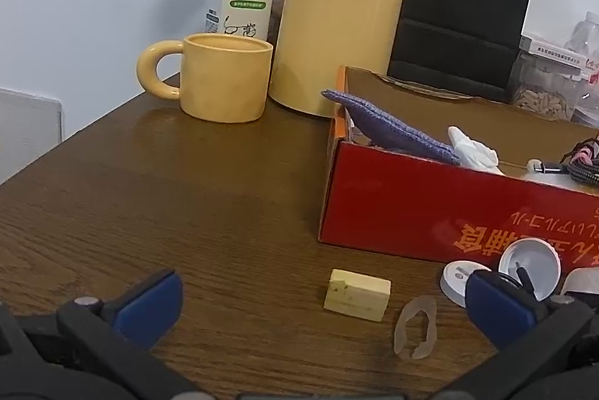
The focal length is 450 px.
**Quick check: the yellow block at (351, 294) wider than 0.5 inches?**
yes

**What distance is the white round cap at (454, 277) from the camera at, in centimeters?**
25.7 centimeters

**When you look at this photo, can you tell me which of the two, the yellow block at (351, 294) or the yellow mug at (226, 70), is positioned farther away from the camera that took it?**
the yellow mug

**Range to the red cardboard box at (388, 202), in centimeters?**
26.5 centimeters

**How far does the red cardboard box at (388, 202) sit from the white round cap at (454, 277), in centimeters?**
6.2 centimeters

